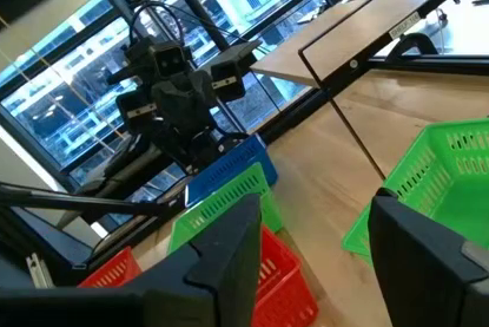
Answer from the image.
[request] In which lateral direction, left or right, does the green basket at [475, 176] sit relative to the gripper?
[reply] Confirmed: right.
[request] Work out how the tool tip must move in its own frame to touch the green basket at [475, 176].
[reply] Move the gripper 0.164m to the right, 0.095m down and 0.218m forward.
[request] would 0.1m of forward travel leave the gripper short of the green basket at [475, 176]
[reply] Yes.
